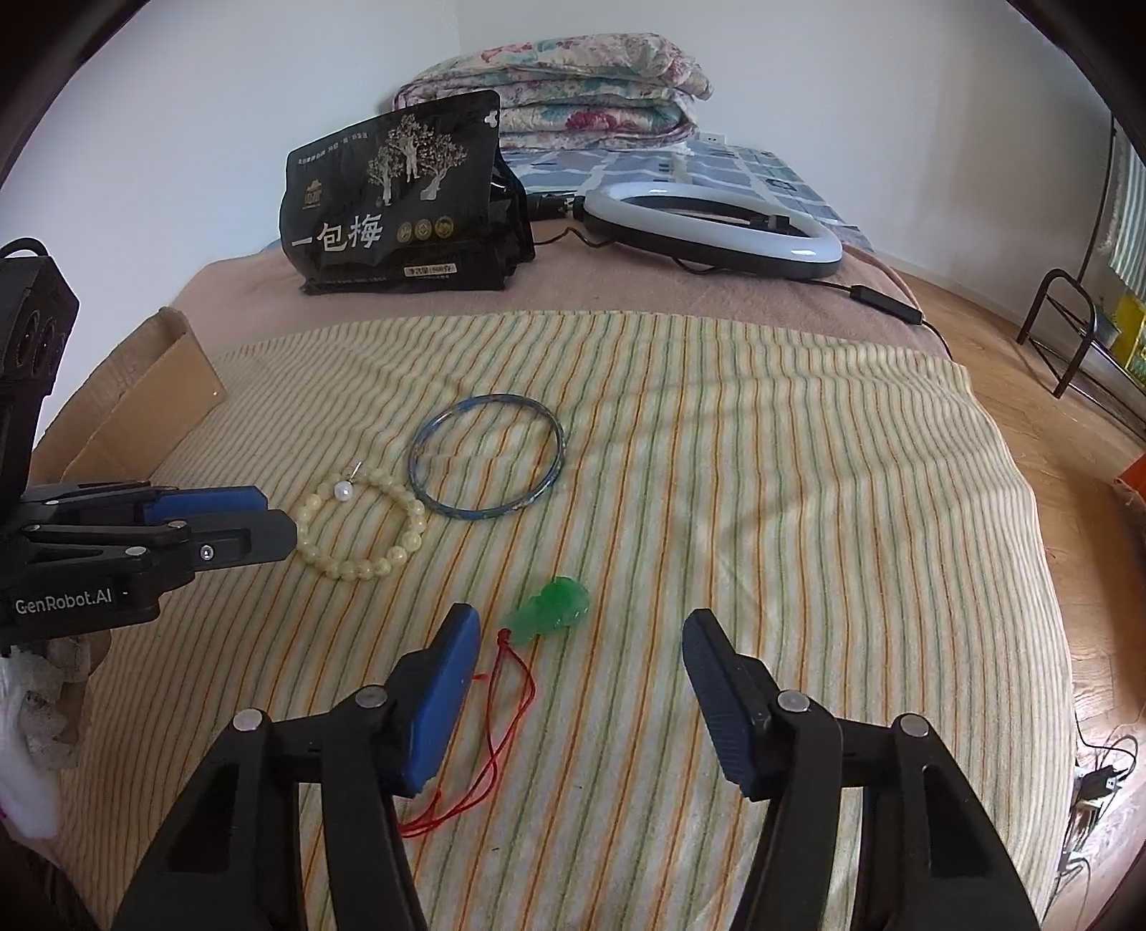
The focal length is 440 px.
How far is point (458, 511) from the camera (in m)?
0.170
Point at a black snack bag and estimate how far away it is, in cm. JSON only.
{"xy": [402, 208], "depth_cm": 26.4}
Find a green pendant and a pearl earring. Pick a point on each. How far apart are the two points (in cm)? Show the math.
Green pendant: at (552, 606), depth: about 14.5 cm
Pearl earring: at (344, 491), depth: about 17.6 cm
Offset in the image plane: about 10.2 cm
Depth offset = 17.6 - 14.5 = 3.1 cm
Straight-line distance = sqrt(offset in the image plane^2 + depth offset^2) = sqrt(10.2^2 + 3.1^2) = 10.7 cm
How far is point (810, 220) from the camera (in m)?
0.346
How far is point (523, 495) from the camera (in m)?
0.175
